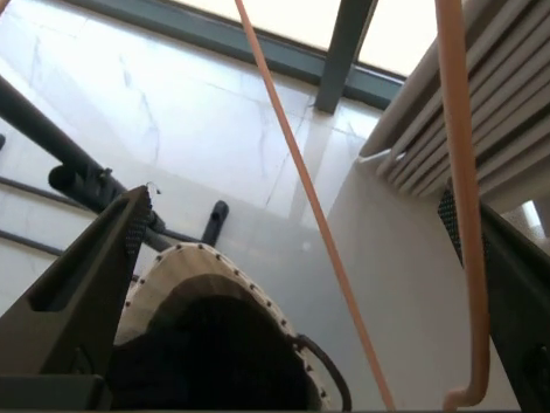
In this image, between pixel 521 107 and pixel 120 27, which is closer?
pixel 521 107

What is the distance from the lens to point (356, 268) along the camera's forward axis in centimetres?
109.6

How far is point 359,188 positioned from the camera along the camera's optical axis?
1131 millimetres

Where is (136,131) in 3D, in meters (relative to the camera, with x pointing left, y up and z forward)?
(0.405, 0.218, 1.086)

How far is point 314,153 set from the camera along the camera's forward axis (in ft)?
3.711

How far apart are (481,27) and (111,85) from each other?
37.28 inches

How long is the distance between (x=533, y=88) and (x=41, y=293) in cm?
80.4

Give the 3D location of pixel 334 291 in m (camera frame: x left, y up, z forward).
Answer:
(-0.166, -0.240, 1.070)

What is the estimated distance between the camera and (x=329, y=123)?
3.748 feet

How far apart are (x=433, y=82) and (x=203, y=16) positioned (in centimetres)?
69.4

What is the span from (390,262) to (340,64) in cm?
56.6

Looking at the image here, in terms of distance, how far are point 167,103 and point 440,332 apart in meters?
1.028

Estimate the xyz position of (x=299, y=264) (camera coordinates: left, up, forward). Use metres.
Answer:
(-0.068, -0.166, 1.081)

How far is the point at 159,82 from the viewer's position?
1.089 meters

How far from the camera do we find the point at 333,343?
1067mm

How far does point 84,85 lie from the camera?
43.17 inches

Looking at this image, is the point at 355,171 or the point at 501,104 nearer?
the point at 501,104

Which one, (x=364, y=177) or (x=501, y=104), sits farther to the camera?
(x=364, y=177)

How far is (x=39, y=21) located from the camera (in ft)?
3.637

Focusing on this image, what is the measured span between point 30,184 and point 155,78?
0.484 meters

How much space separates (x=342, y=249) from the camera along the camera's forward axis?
3.615 feet
